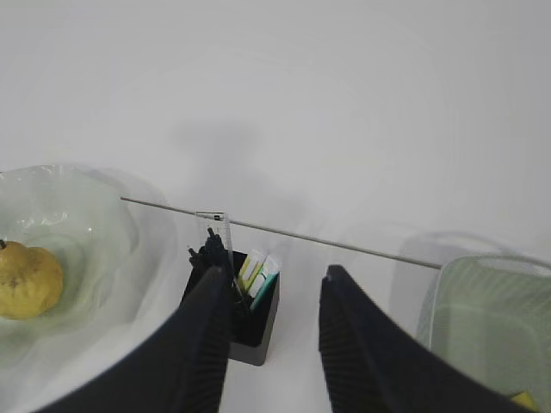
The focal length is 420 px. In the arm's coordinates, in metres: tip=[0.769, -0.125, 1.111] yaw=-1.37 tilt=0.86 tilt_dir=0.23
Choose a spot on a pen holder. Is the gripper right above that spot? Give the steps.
Pen holder: pixel (250, 343)
Where the gripper would land: (280, 355)
Offset right in the image: about -0.025 m
Offset up in the image: about 0.004 m
Image right, in the arm's axes = (cos(yaw), sin(yaw)) = (cos(-1.37), sin(-1.37)) = (0.199, -0.980)
Image up, in the arm's axes = (-sin(yaw), cos(yaw)) = (0.980, 0.199)
Move = offset right * image right + offset up * image up = -0.025 * (0.199, -0.980) + 0.004 * (0.980, 0.199) = (-0.001, 0.025) m
New position = tip + move = (0.769, -0.125) + (-0.001, 0.025) = (0.768, -0.100) m
Distance to move = sqrt((-0.001)^2 + 0.025^2) = 0.025 m
Lined up (within 0.02 m)? 0.025 >= 0.02, so no
